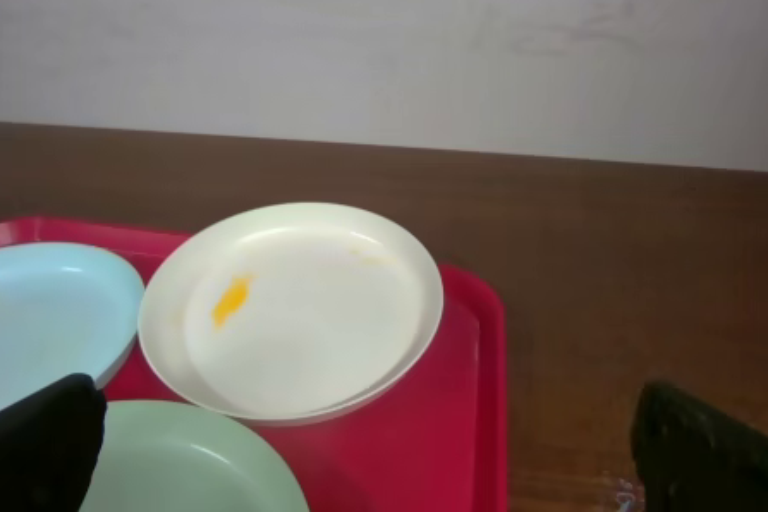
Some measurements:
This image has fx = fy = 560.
Is the fingertip distance to the red tray seen at (406,457) shorter than 10 centimetres?
no

Is the fingertip distance to the white plate seen at (291,306) shorter than 20 centimetres?
no

